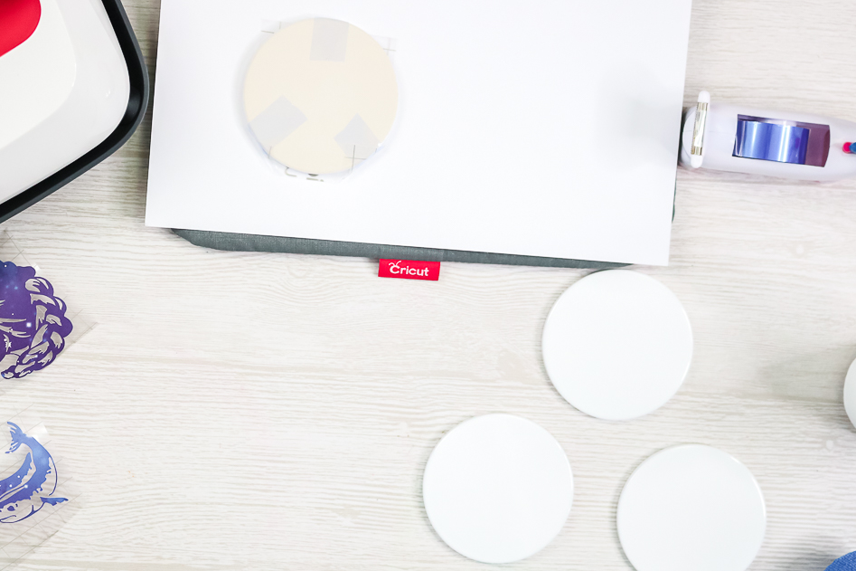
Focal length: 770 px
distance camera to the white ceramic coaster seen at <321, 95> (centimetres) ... 46.8
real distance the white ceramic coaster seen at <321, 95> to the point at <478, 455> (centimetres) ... 24.8
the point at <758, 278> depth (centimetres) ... 51.0
